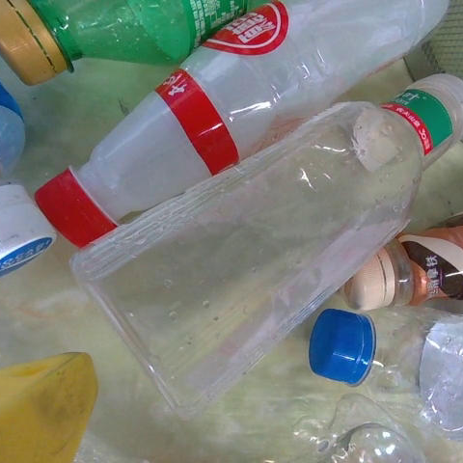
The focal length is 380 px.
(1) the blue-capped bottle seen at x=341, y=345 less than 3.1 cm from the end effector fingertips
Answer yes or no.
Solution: No
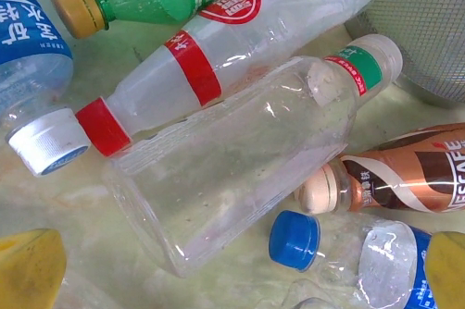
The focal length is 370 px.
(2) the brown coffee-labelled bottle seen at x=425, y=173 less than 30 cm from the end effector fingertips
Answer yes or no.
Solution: Yes
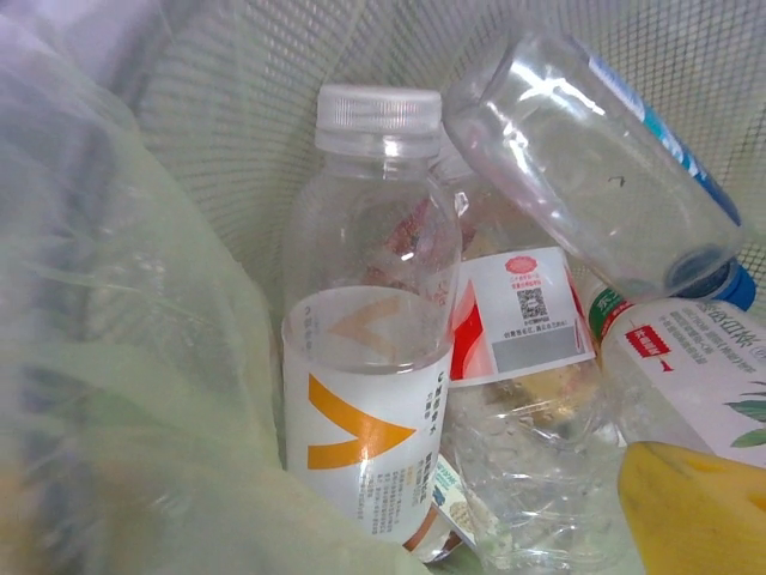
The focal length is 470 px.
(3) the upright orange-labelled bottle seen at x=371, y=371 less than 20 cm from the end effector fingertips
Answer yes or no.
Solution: Yes
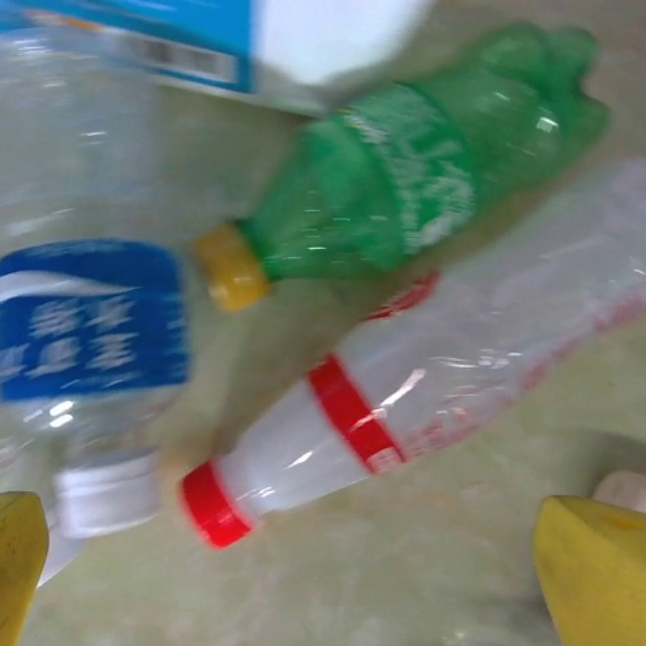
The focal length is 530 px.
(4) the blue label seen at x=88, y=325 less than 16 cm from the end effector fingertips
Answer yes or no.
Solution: Yes
